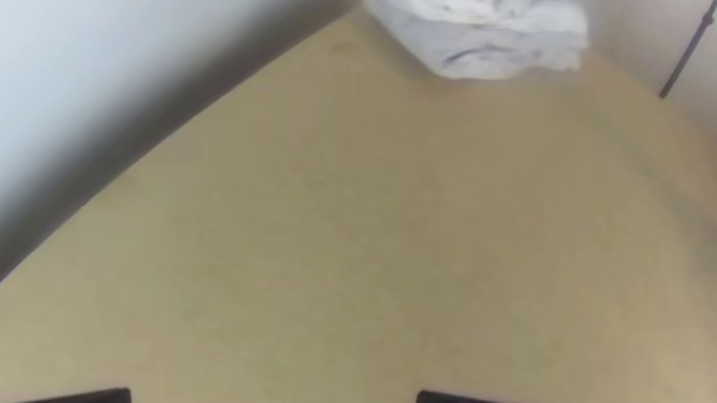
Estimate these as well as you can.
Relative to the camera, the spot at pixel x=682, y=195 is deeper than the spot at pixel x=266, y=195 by 87 millimetres.
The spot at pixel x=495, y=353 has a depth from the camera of 361 millimetres.
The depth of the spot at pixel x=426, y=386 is 338 millimetres.
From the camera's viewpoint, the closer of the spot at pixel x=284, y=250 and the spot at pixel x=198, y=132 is the spot at pixel x=284, y=250.
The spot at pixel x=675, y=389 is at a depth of 359 millimetres.
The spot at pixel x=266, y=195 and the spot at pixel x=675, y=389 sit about 424 millimetres from each other.
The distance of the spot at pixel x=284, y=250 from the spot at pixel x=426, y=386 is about 157 millimetres.
